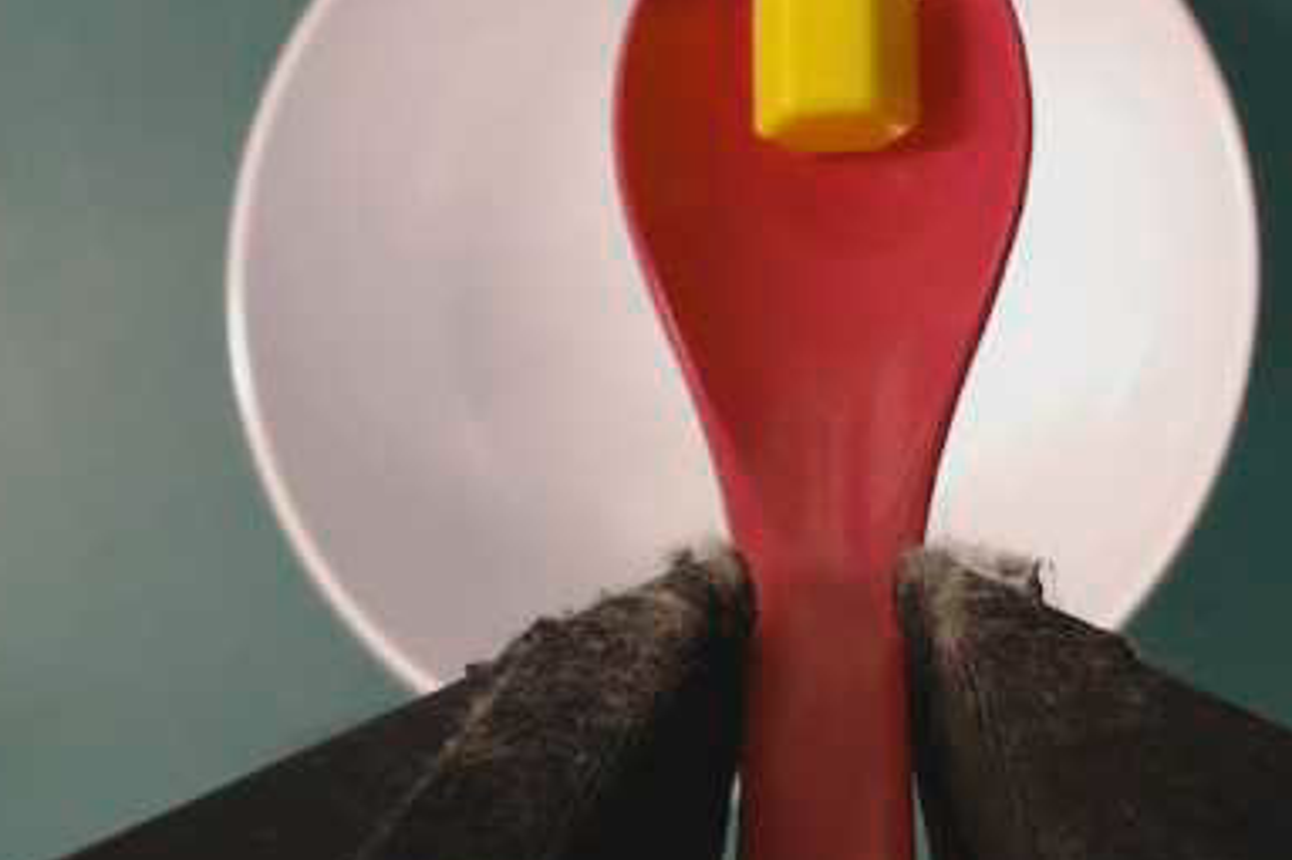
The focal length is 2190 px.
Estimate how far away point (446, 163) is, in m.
0.346
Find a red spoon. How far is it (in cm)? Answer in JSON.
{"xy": [821, 274], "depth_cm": 15.5}
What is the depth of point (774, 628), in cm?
14.3
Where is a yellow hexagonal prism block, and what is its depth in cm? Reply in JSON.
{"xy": [831, 45], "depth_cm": 15.3}
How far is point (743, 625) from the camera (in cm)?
14.1
